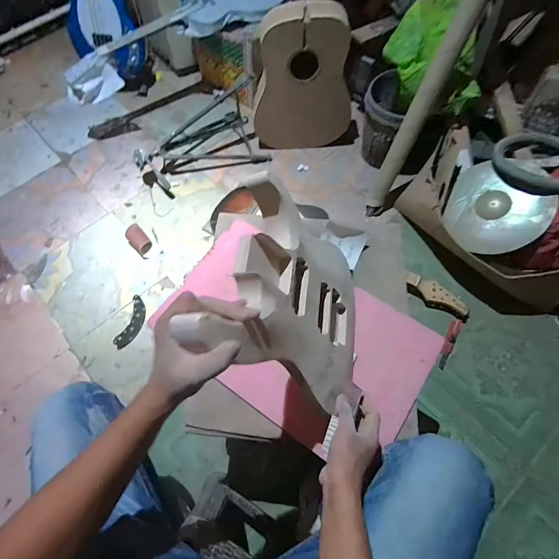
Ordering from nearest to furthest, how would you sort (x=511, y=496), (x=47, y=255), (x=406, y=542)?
1. (x=406, y=542)
2. (x=511, y=496)
3. (x=47, y=255)

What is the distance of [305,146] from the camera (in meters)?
1.483

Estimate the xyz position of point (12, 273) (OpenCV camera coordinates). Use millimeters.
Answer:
(-998, -21, 1188)

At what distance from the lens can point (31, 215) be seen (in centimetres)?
129.2

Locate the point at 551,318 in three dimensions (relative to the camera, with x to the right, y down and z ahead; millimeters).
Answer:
(858, 126, 1141)

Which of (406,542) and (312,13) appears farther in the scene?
(312,13)

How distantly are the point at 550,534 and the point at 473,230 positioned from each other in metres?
0.829

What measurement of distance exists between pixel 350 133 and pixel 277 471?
128.4cm

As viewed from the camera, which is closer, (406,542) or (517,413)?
(406,542)

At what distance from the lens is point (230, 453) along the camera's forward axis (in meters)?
0.978

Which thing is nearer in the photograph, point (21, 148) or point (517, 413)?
point (517, 413)

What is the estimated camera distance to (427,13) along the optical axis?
1.072 metres

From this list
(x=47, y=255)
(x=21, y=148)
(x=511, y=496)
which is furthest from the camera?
(x=21, y=148)

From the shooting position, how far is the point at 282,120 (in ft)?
4.480

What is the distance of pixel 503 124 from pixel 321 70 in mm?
636

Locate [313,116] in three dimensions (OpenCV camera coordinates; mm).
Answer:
(124, -637, 1350)

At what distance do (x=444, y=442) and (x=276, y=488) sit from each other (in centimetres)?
58.1

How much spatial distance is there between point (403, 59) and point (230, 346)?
1.133m

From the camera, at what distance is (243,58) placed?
53.53 inches

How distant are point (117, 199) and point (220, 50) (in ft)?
2.457

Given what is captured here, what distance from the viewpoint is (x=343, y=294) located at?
62.0cm

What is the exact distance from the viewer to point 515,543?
0.907m

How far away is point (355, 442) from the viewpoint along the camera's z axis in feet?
1.518
